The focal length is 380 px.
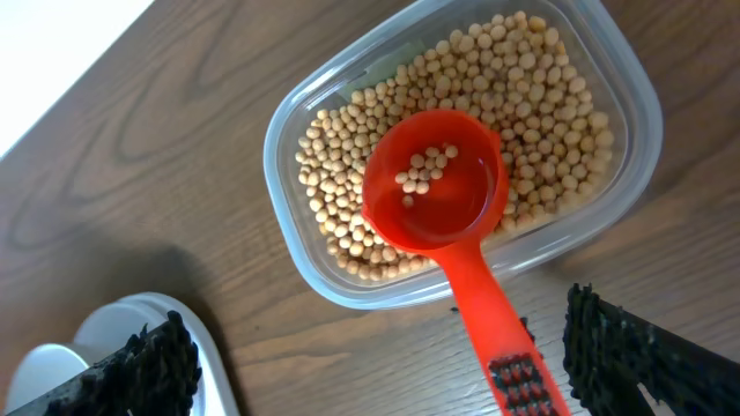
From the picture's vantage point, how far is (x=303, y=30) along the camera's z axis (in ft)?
0.90

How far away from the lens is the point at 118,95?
0.36 metres

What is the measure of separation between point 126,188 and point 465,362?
0.33 meters

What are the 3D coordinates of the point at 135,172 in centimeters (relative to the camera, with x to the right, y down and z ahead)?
(-21.1, -3.0, 34.2)

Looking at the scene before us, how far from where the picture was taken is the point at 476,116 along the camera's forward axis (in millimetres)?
178

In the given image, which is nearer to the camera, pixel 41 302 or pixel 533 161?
pixel 533 161

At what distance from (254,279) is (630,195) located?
239mm

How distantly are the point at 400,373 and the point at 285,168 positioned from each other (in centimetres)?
14.5

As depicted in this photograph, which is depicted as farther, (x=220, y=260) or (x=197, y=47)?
(x=197, y=47)

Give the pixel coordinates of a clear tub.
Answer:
(283, 156)

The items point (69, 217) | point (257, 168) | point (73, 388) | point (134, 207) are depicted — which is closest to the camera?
point (73, 388)

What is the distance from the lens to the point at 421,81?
18.5cm

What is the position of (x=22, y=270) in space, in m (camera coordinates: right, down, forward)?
(-0.380, 0.072, 0.411)

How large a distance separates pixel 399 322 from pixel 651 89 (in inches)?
6.86

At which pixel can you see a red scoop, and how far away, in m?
(434, 191), 0.184 m

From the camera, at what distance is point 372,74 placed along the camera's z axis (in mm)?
183

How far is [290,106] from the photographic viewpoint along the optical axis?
186mm

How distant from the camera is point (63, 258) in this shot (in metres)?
0.38

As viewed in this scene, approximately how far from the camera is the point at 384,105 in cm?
19.3
